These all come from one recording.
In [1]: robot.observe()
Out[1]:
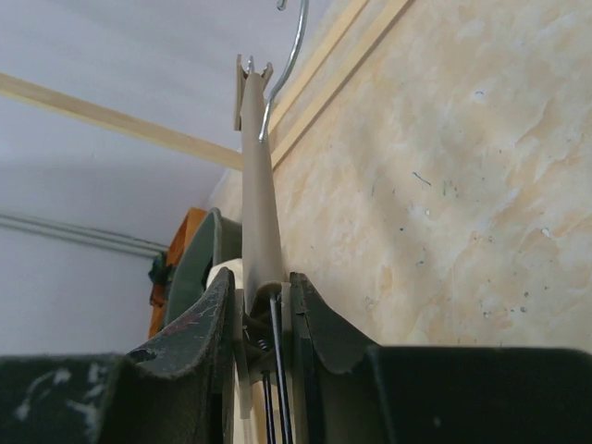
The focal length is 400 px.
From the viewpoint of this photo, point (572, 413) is 3.2 cm away.
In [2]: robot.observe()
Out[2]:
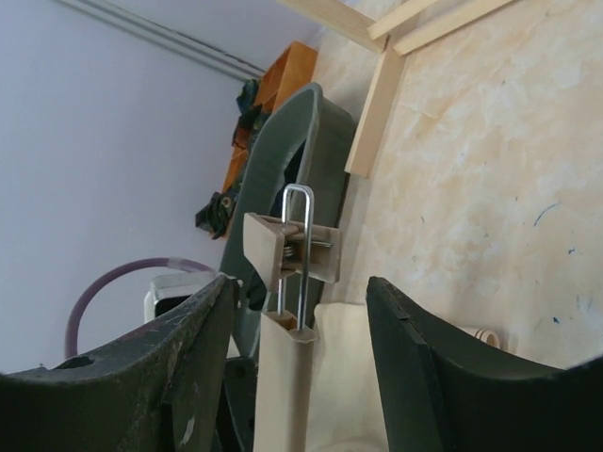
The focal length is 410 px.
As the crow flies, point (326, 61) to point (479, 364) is 64.3 cm.
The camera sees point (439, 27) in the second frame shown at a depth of 34.7 cm.
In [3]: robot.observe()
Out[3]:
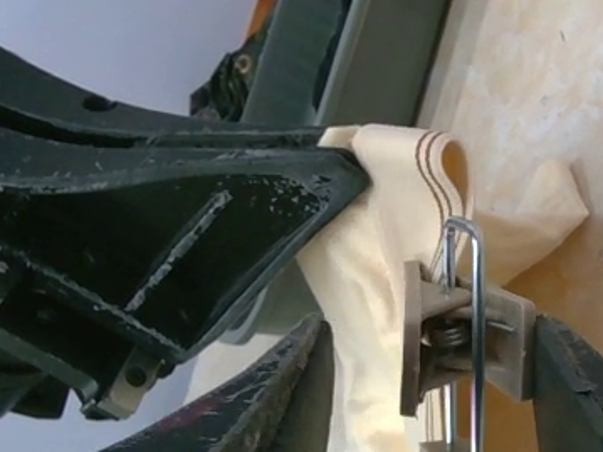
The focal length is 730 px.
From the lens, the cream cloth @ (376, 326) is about 19.8 cm away.
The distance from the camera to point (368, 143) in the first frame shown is 36.6 cm.
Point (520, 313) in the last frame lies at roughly 14.1 cm from the camera.
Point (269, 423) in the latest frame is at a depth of 9.6 cm.
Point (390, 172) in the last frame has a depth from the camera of 17.9 cm.
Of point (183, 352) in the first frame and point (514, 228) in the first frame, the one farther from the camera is point (514, 228) in the first frame.
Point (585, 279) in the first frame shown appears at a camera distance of 17.8 cm.
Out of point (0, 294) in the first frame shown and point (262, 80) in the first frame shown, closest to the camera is point (262, 80) in the first frame shown.
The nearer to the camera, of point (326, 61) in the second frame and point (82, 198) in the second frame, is point (326, 61) in the second frame.
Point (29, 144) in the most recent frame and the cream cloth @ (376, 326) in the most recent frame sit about 10.1 cm from each other.
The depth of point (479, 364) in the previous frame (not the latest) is 6.9 cm.
